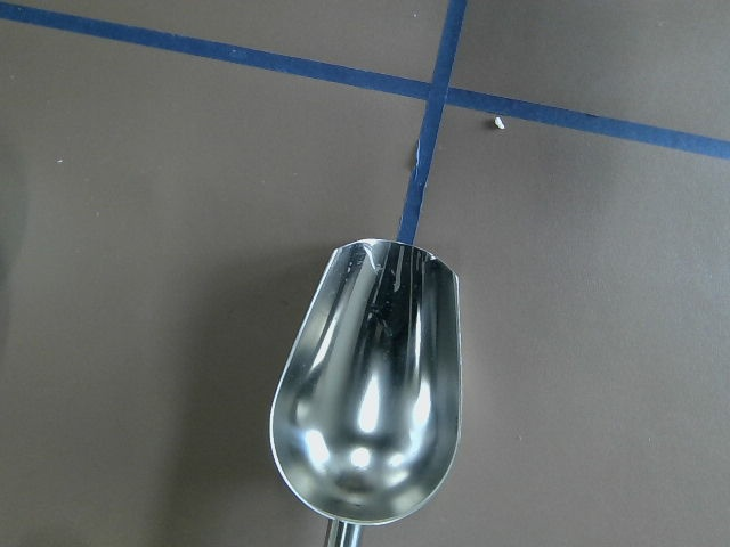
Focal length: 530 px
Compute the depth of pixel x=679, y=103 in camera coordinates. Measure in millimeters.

298 mm

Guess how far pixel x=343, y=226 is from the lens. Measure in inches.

12.2 in

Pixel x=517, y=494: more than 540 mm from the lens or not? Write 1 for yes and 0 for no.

0

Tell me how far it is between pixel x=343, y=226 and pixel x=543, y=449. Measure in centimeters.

17.4 cm

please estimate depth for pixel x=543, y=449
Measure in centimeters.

30.4 cm

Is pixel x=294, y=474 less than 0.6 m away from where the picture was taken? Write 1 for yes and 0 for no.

1

